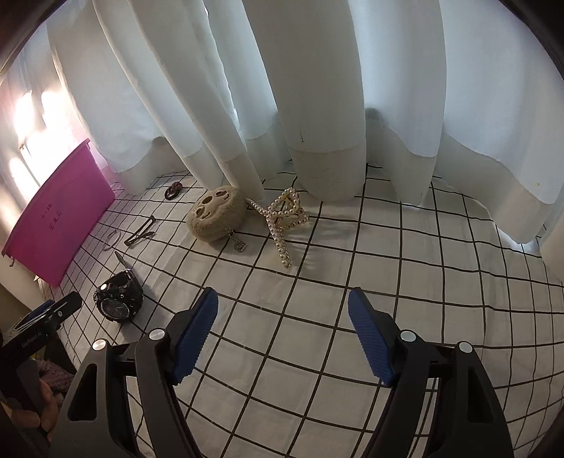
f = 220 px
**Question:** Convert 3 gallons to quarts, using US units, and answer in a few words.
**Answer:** 12 quarts

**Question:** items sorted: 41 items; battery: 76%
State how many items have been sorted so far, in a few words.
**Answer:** 41 items

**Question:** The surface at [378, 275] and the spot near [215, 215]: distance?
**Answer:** 177 mm

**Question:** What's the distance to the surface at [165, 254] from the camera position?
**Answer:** 261 mm

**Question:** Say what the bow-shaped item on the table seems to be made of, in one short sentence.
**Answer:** It seems to be made of strung pearl-like beads.

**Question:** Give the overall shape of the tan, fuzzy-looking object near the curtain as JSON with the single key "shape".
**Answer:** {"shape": "rounded"}

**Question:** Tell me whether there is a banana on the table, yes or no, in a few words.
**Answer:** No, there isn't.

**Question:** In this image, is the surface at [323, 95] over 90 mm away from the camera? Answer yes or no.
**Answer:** Yes

